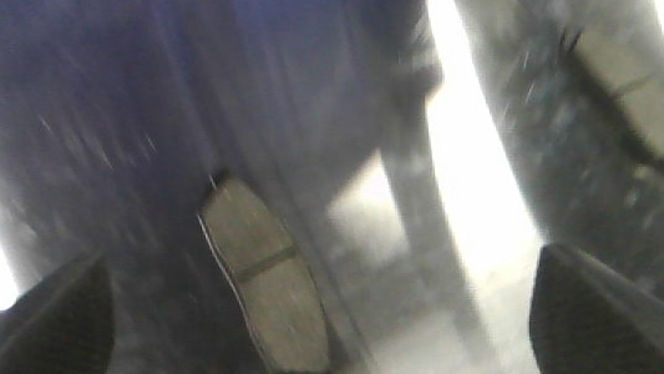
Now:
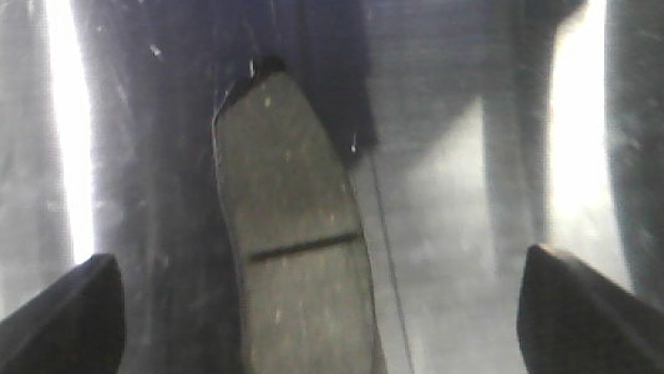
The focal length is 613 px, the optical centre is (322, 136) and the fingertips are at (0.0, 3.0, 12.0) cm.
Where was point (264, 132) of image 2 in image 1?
[231, 213]
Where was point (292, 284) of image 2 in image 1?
[267, 284]
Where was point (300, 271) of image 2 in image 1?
[270, 276]
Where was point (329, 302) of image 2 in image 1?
[290, 288]
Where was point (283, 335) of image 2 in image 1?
[269, 311]
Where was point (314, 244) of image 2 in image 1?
[274, 261]
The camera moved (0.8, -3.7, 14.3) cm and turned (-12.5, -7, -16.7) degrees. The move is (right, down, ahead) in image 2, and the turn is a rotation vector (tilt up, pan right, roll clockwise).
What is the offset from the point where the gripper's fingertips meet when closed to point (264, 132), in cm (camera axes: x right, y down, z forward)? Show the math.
Same point in image 1: (231, 213)
Lens distortion: small
With the camera's turn undone = (231, 213) rotated by (12.5, 7, 16.7) degrees = (307, 62)
Shift in y = 62 - 132 = -70 px
Pixels from centre = 62 - 136 = -74 px
Depth = (focal length × move down - pixels from centre × move ahead) / shift = (613 × (-3.7) - (-74) × 14.3) / (-70) = (-2268.1 - (-1058.2)) / (-70) = -1209.9 / (-70) = 17.3 cm
Right of the camera = (x - centre x) × depth / focal length = (264 - 322) × 17.3 / 613 = -1.6 cm
Down from the camera = (y - centre y) × depth / focal length = (132 - 136) × 17.3 / 613 = -0.1 cm
Offset = (right, down, depth) - fingertips = (-1.6, -0.1, 17.3) - (0.0, 3.0, 12.0) = (-1.6, -3.1, 5.3) cm
Would closing now pinch that exact spot? no
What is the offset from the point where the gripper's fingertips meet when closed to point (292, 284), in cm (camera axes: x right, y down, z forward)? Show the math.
Same point in image 1: (267, 284)
Lens distortion: small
With the camera's turn undone = (267, 284) rotated by (12.5, 7, 16.7) degrees = (322, 138)
Shift in y = 138 - 284 = -146 px
Pixels from centre = 138 - 136 = 2 px
Depth = (focal length × move down - pixels from centre × move ahead) / shift = (613 × (-3.7) - 2 × 14.3) / (-146) = (-2268.1 - 28.6) / (-146) = -2296.7 / (-146) = 15.7 cm
Right of the camera = (x - centre x) × depth / focal length = (292 - 322) × 15.7 / 613 = -0.8 cm
Down from the camera = (y - centre y) × depth / focal length = (284 - 136) × 15.7 / 613 = 3.8 cm
Offset = (right, down, depth) - fingertips = (-0.8, 3.8, 15.7) - (0.0, 3.0, 12.0) = (-0.8, 0.8, 3.7) cm
Would closing now pinch that exact spot? no
